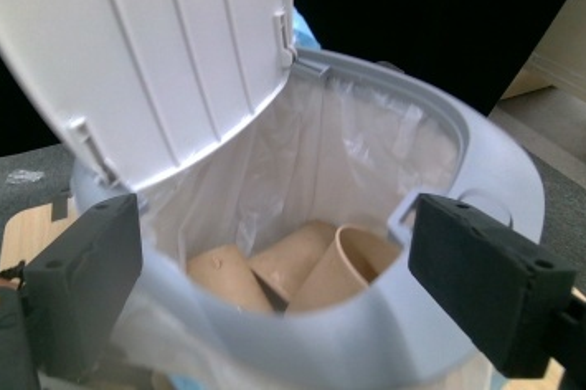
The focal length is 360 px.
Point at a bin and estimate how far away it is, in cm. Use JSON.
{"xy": [321, 142], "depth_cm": 28.3}
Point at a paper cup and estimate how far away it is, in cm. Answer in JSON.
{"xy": [218, 270], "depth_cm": 29.0}
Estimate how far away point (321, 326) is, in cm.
11.4
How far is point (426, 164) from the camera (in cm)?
21.6
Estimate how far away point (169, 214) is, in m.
0.258
